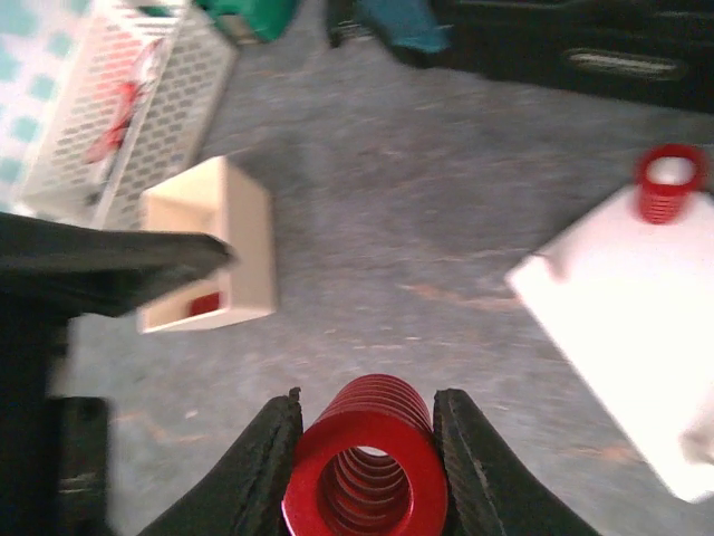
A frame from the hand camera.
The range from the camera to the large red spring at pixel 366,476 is 9.9 centimeters.
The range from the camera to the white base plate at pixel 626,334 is 26.2 centimeters.
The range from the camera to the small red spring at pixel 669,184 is 21.6 centimeters.
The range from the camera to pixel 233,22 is 47.3 centimeters.
